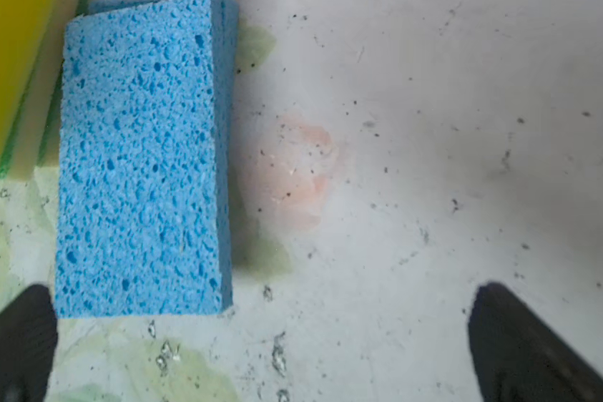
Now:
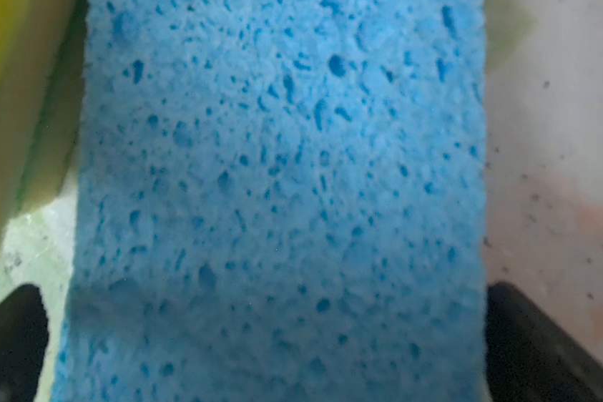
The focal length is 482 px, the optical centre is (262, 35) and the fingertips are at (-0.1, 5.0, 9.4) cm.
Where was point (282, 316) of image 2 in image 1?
[139, 175]
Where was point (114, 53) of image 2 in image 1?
[73, 77]
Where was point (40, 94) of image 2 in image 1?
[46, 102]
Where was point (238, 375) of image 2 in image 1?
[123, 204]
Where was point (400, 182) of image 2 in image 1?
[182, 109]
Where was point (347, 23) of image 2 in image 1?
[160, 48]
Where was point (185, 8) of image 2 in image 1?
[100, 54]
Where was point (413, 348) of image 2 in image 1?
[189, 179]
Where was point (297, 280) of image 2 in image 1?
[145, 159]
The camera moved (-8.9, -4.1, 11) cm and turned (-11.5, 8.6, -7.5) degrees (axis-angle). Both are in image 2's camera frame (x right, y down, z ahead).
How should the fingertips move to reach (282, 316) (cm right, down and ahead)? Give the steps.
Match in image 1: (139, 175)
Lens distortion: small
Corrected for the turn = (139, 175) rotated by (11.5, -8.6, 7.5) degrees = (52, 57)
Shift in y = 57 − 316 = -259 px
Pixels from centre = 57 − 35 = 22 px
Depth = (focal length × move down − pixels from centre × move ahead) ÷ shift = (482 × (-4.1) − 22 × 11) ÷ (-259) = (-1976.2 − 242) ÷ (-259) = -2218.2 ÷ (-259) = 8.6 cm
Right of the camera ≈ 0.3 cm
Down from the camera ≈ 4.7 cm
Offset = (right, down, depth) − fingertips = (0.3, 4.7, 8.6) − (-0.1, 5.0, 9.4) = (0.4, -0.3, -0.8) cm
Would the fingertips close on that exact spot? yes
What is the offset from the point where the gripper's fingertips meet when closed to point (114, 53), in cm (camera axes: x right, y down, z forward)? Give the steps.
Match in image 1: (73, 77)
Lens distortion: small
Corrected for the turn = (73, 77) rotated by (11.5, -8.6, 7.5) degrees = (-16, -53)
Shift in x = -16 − 114 = -130 px
Pixels from centre = -16 − 262 = -278 px
Depth = (focal length × move right − pixels from centre × move ahead) ÷ shift = (482 × (-8.9) − (-278) × 11) ÷ (-130) = (-4289.8 − (-3058)) ÷ (-130) = -1231.8 ÷ (-130) = 9.5 cm
Right of the camera = (x − centre x) × depth ÷ focal length = (114 − 262) × 9.5 ÷ 482 = -2.9 cm
Down from the camera = (y − centre y) × depth ÷ focal length = (53 − 35) × 9.5 ÷ 482 = 0.4 cm
Offset = (right, down, depth) − fingertips = (-2.9, 0.4, 9.5) − (-0.1, 5.0, 9.4) = (-2.8, -4.6, 0.1) cm
Would the fingertips close on that exact spot? no
